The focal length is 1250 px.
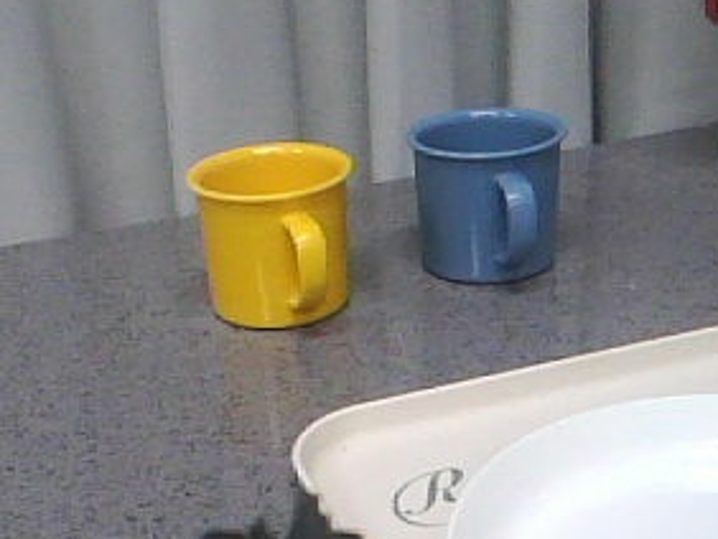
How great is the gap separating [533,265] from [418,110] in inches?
7.16

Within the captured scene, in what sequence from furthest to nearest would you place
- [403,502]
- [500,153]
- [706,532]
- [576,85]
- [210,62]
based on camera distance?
[576,85], [210,62], [500,153], [403,502], [706,532]

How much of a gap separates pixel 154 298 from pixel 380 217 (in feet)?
0.497

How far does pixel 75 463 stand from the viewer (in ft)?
1.569

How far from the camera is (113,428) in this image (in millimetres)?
503

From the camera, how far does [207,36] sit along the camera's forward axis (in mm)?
708

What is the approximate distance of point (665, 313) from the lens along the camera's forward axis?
57.4cm

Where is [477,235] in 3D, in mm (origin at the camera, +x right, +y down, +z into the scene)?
(57, -16, 609)

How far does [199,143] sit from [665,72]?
1.004ft

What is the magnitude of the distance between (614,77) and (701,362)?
0.340m

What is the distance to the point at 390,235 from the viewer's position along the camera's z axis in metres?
0.687

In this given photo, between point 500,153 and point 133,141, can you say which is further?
point 133,141

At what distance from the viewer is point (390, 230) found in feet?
2.280

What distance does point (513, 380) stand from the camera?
497 mm

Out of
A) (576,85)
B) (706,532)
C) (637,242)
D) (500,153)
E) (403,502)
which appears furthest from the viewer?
(576,85)

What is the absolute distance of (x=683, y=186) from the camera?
2.388 ft

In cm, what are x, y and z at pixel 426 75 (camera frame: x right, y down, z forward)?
(4.0, -11.6, 76.0)

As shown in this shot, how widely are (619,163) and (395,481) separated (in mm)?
382

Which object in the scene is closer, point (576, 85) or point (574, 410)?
point (574, 410)

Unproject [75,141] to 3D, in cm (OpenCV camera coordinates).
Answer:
(-16.3, -7.4, 71.3)

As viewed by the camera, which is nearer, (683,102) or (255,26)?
(255,26)

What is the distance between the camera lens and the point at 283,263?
22.40 inches

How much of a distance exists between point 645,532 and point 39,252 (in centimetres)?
40.8
